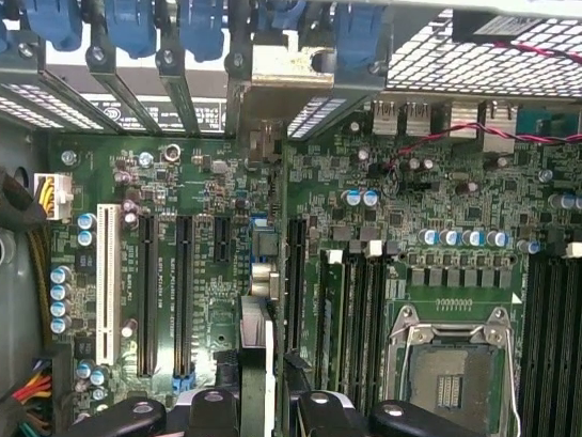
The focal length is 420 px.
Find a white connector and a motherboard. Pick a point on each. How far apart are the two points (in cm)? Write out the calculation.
White connector: at (108, 249), depth: about 22.2 cm
Motherboard: at (391, 250), depth: about 22.3 cm
Gap in the image plane: about 15.0 cm
Depth gap = 22.3 - 22.2 = 0.1 cm
Distance = sqrt(gap in the image plane^2 + depth gap^2) = sqrt(15.0^2 + 0.1^2) = 15.0 cm
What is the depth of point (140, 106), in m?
0.167
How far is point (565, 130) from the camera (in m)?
0.230
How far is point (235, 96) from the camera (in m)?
0.149
